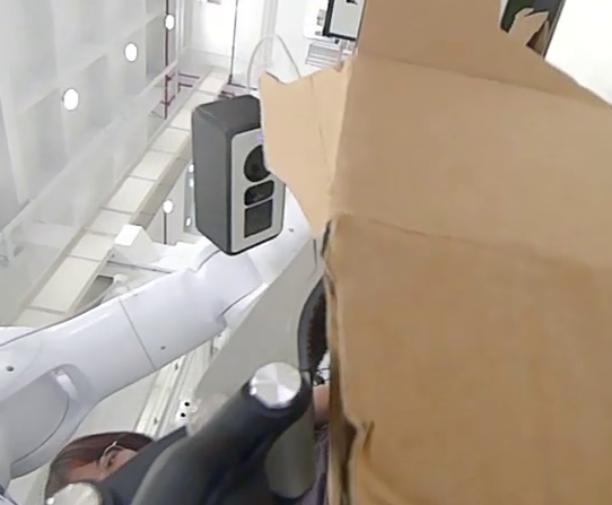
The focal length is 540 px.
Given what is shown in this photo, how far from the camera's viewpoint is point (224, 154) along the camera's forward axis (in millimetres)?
223

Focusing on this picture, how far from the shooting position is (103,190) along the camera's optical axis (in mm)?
6623

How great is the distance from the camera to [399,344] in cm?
6.6

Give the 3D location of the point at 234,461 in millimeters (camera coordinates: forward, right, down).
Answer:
(76, -10, 29)

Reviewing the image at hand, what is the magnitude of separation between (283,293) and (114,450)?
1081mm

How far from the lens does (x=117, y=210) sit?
6465 mm

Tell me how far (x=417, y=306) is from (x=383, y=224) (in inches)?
0.52

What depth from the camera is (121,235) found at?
5.939m

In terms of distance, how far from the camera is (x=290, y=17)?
651.7cm

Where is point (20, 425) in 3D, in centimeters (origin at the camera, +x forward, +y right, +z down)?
(53.1, -27.3, 16.4)

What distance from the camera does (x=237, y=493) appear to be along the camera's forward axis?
0.077 meters

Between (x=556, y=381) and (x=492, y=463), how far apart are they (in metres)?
0.013

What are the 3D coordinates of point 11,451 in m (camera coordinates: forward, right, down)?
(0.527, -0.279, 0.188)

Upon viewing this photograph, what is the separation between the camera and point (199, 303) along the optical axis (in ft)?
1.805

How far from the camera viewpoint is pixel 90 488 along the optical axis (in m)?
0.081
